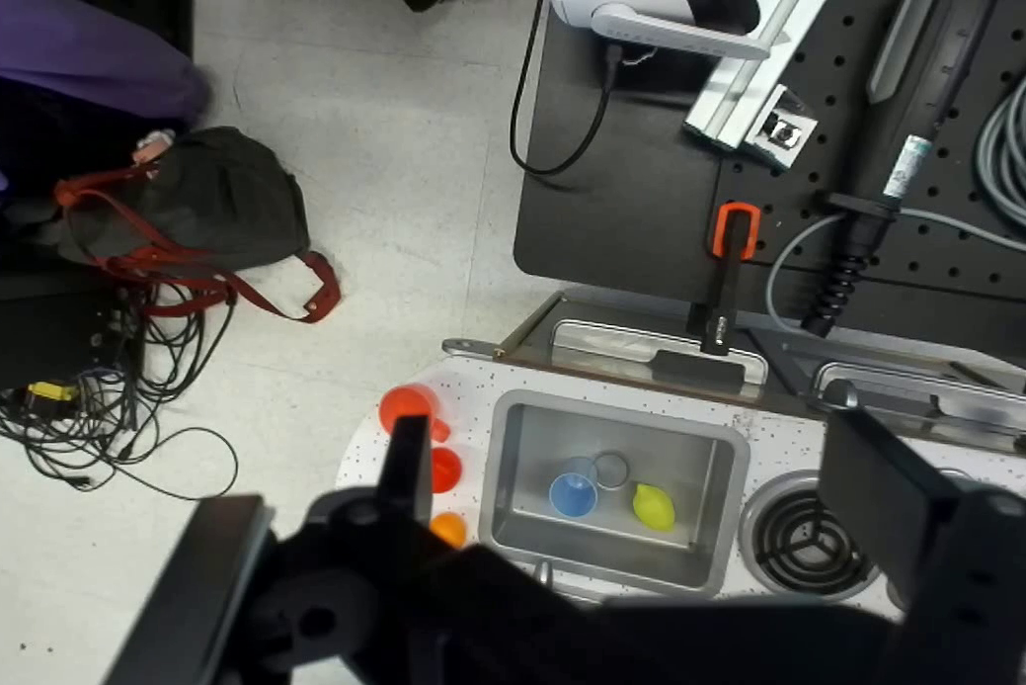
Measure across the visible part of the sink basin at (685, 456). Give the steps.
True span ≈ 25.8 cm
Opposite edges: (487, 472), (738, 518)
Span in pixels = sqrt((738 - 487)^2 + (518 - 472)^2) = 255 px
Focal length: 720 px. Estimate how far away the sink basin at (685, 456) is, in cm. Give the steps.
Depth = focal length * true span / span in pixels = 720 * 25.8 / 255 = 72.8 cm
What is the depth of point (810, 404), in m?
0.725
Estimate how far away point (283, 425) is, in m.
1.460
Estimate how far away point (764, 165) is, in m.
0.506
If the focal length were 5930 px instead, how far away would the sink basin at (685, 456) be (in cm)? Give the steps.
Depth = focal length * true span / span in pixels = 5930 * 25.8 / 255 = 600.0 cm
